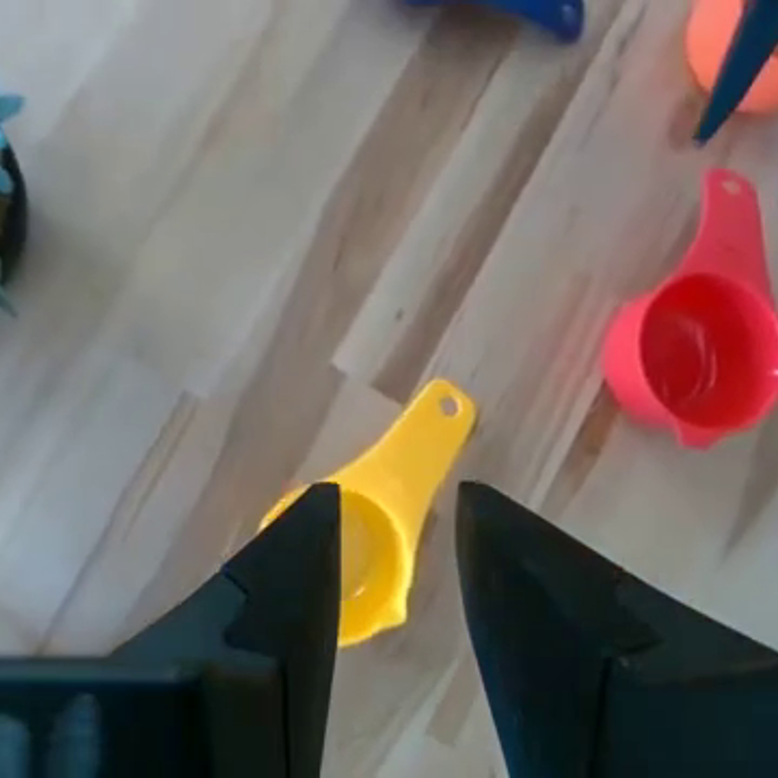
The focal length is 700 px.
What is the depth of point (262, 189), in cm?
36.0
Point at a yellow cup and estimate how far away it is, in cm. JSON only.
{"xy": [387, 483], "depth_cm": 31.8}
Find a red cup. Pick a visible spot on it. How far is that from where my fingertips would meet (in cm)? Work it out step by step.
Where the fingertips would meet: pixel (406, 518), depth ≈ 11.0 cm
Red cup: pixel (694, 357), depth ≈ 38.1 cm
Ahead = object depth - fingertip depth = 38.1 - 11.0 = 27.1 cm
Right of the fingertips ≈ 18.3 cm
Down from the fingertips ≈ -4.0 cm
Straight-line distance = √(ahead² + right² + down²) = √(27.1² + 18.3² + (-4.0)²) = 32.9 cm
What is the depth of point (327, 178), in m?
0.365
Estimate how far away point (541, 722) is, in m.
0.074
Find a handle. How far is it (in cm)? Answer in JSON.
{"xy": [729, 245], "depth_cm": 34.7}
